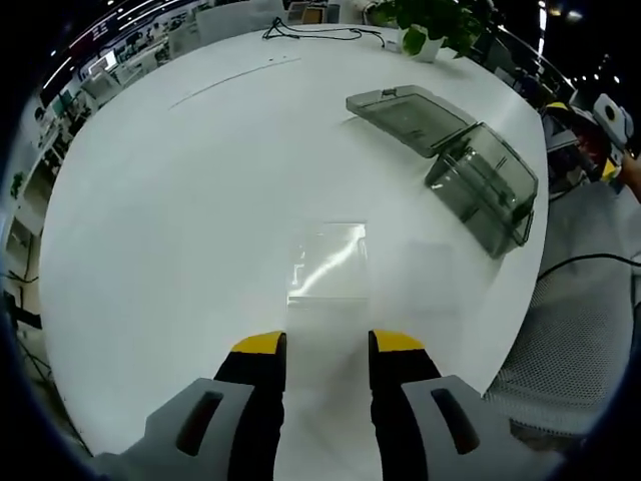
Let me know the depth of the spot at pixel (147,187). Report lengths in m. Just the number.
0.170

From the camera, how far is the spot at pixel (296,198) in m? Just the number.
0.173

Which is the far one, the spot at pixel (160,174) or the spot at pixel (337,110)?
spot at pixel (337,110)

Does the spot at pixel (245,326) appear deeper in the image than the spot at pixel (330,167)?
No.

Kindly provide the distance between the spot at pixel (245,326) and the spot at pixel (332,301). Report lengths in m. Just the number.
0.062

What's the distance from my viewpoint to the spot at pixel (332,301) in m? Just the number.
0.141

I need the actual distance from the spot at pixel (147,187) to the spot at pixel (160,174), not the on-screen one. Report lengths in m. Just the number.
0.022

